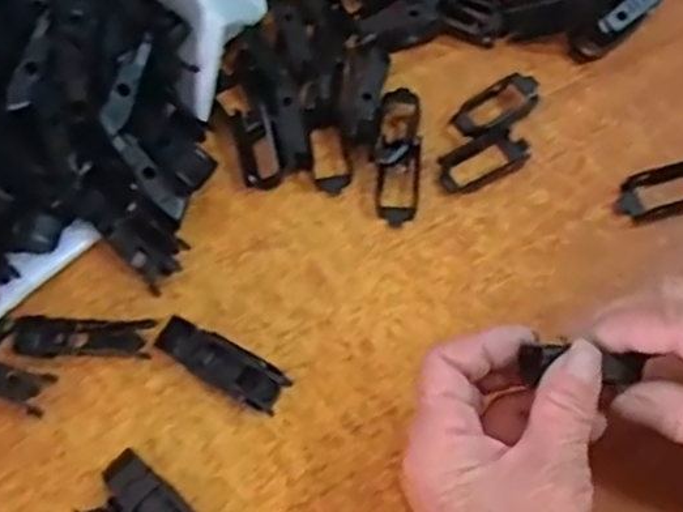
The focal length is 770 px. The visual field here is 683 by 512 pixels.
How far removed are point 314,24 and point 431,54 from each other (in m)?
0.070

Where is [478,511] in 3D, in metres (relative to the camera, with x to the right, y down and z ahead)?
(0.047, 0.087, 0.263)

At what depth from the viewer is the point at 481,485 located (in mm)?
267

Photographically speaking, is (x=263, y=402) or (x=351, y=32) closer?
(x=263, y=402)

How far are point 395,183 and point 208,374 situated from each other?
140 millimetres

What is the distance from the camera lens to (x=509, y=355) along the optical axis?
310mm

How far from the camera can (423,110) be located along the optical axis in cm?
43.4

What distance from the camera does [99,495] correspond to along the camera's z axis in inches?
13.86

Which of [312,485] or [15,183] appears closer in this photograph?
[312,485]

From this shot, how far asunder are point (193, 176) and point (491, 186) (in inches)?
6.09

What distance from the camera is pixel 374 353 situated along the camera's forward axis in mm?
379

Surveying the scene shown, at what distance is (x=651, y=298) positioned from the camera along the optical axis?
304 mm

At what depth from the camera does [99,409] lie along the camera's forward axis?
0.372 m

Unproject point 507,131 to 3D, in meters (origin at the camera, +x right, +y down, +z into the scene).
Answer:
(0.089, -0.067, 0.415)

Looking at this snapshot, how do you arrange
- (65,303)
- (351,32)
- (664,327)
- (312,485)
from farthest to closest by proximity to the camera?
(351,32) > (65,303) > (312,485) > (664,327)

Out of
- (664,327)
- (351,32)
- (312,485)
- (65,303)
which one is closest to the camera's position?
(664,327)

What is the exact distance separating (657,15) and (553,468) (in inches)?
11.61

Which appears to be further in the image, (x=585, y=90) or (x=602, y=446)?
(x=585, y=90)

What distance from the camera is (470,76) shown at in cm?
44.0

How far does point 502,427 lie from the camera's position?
310mm

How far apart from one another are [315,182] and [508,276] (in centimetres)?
11.3

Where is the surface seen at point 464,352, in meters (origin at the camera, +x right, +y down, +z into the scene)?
(0.049, 0.038, 0.307)

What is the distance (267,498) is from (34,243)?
0.564 ft
